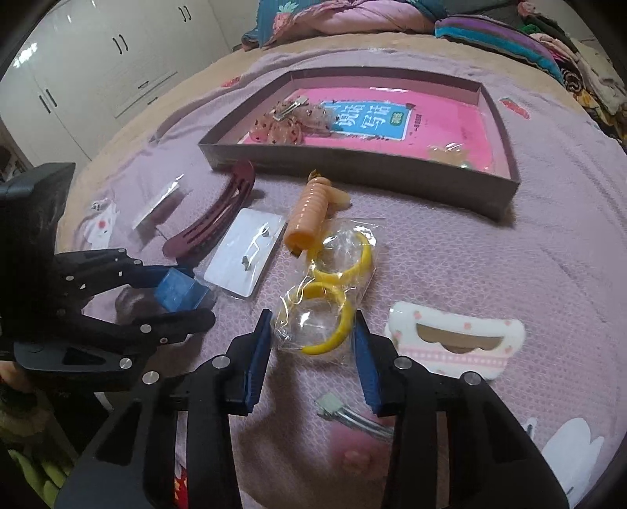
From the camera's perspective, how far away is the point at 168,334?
11.7 centimetres

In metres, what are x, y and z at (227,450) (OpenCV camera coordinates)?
(-0.021, 0.049, 0.044)

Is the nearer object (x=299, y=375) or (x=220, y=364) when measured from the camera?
(x=220, y=364)

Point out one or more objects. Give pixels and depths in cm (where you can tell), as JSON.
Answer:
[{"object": "silver clip", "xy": [353, 415], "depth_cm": 9.3}, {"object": "bangle bag", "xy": [325, 313]}, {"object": "white clip", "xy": [455, 345], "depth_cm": 9.4}]

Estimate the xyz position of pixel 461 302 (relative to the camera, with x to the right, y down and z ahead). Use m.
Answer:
(0.086, 0.026, 0.118)

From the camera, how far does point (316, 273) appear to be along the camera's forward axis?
0.12 m

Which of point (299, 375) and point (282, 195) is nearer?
point (299, 375)

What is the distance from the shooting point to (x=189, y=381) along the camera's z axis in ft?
0.22

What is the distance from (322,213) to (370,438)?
0.398 feet

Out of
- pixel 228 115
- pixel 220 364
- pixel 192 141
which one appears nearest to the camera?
pixel 220 364

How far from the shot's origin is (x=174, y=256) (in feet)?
0.56

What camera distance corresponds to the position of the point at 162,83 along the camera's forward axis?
1.49 meters

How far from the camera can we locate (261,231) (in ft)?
0.55

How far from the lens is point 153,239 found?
0.21 m

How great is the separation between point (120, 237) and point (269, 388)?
0.878ft

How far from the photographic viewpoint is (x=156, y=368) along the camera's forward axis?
5.34 inches

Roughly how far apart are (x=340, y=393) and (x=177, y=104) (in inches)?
35.26

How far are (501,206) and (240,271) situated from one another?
193 millimetres
